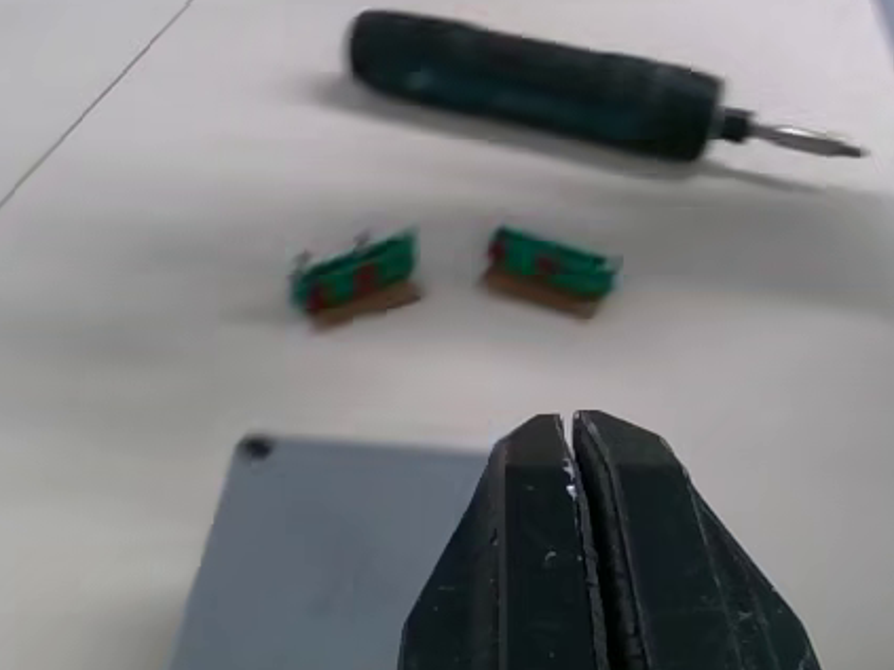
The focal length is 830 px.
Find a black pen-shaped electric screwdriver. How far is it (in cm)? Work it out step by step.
Pixel: (654, 110)
Opposite edges: (349, 45), (864, 153)
Size in pixels = sqrt((864 - 349)^2 + (153 - 45)^2) = 526 px
Real size ≈ 24.0 cm
Depth = focal length * real size / size in pixels = 830 * 24.0 / 526 = 37.9 cm
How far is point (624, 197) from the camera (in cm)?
36.5
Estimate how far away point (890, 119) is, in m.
0.43
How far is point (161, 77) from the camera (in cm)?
39.8
